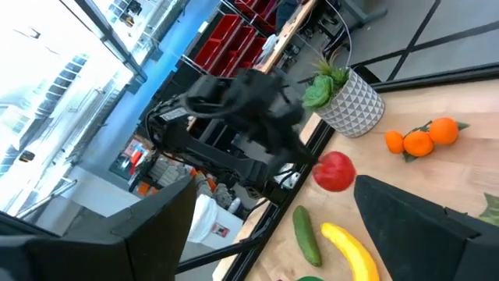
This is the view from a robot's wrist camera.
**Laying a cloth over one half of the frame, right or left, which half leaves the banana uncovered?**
left

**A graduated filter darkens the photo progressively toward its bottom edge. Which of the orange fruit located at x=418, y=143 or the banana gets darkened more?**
the banana

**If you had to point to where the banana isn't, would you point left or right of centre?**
left

